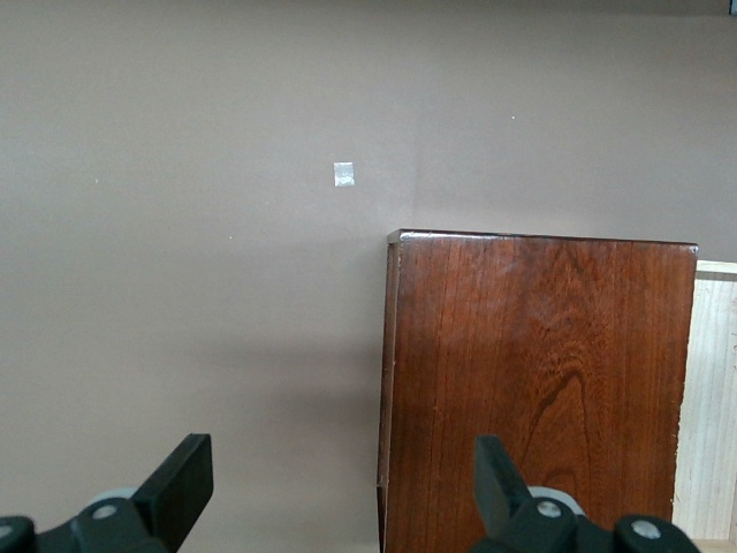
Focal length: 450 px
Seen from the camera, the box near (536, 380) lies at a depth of 0.382 metres.
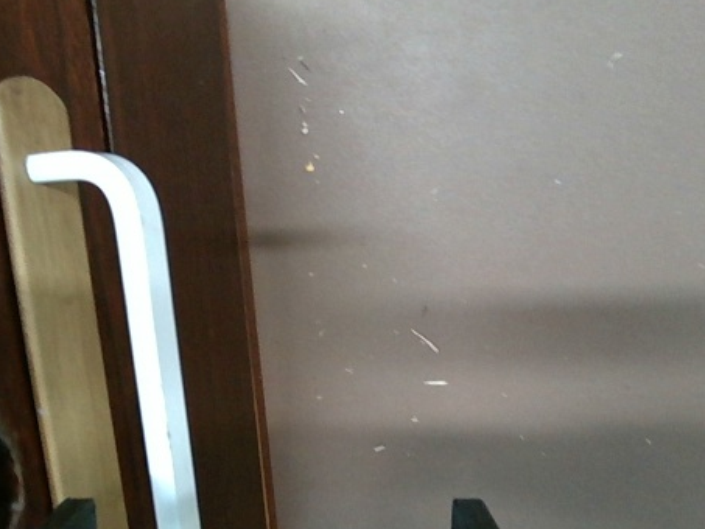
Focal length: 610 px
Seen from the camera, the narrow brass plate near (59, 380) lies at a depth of 0.161 metres.
